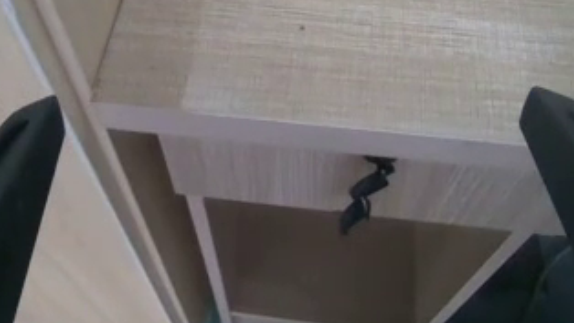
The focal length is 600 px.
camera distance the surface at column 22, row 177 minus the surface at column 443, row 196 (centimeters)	-31
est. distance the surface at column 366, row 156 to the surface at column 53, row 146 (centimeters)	27
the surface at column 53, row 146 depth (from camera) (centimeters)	12
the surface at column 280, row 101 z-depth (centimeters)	33
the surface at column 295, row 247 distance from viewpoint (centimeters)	88
